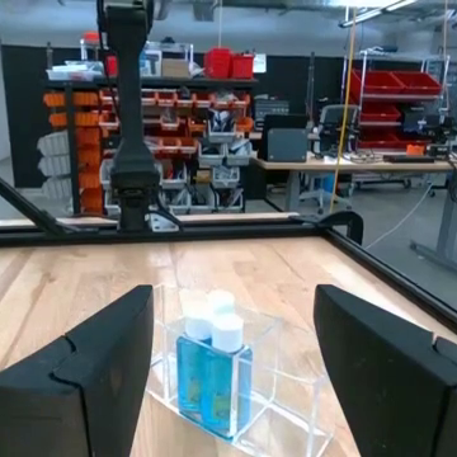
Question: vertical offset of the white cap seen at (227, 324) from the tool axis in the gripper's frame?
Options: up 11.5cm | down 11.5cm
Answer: down 11.5cm

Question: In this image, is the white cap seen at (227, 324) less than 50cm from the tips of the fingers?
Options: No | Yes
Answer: Yes

